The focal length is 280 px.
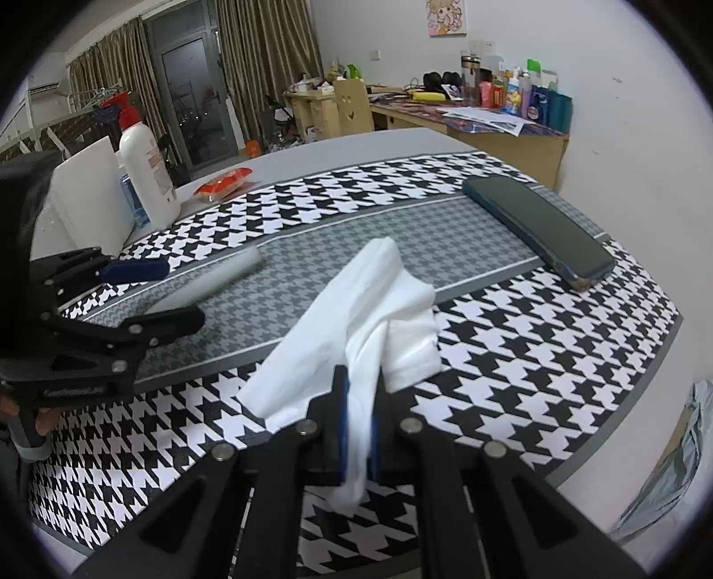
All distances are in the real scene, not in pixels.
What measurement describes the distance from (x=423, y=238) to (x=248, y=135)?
3.658m

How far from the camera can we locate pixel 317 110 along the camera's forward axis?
57.98 inches

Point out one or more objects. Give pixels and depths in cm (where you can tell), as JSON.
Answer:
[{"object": "white foam box", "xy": [89, 196]}, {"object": "red snack packet", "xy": [223, 185], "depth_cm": 28.4}, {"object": "white pump bottle", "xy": [145, 174], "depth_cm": 22.0}, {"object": "roll", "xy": [210, 285], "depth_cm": 18.0}, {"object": "dark phone", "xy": [539, 232], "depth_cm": 18.1}, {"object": "white folded cloth", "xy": [357, 312], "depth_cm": 12.5}]

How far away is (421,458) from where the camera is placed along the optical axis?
0.065 m

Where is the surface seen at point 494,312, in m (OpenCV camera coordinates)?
(0.083, 0.005, 0.151)

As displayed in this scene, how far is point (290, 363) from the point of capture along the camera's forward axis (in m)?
0.119

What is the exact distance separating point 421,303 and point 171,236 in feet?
0.961

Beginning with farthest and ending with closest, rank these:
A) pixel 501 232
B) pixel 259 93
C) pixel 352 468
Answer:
pixel 259 93
pixel 501 232
pixel 352 468

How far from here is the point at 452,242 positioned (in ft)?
0.650

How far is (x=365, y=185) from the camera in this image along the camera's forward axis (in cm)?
27.5

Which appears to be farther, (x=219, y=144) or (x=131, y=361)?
(x=219, y=144)

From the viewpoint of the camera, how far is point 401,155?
0.338m

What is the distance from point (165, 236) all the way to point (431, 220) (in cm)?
29.9

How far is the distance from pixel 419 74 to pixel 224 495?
1846mm

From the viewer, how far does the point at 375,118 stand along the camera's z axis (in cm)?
83.4

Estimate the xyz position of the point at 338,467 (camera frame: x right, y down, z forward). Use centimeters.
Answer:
(-0.5, 4.5, 6.6)

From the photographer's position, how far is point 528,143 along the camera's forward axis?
0.580 meters

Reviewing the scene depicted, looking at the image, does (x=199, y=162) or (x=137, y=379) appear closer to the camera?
(x=137, y=379)
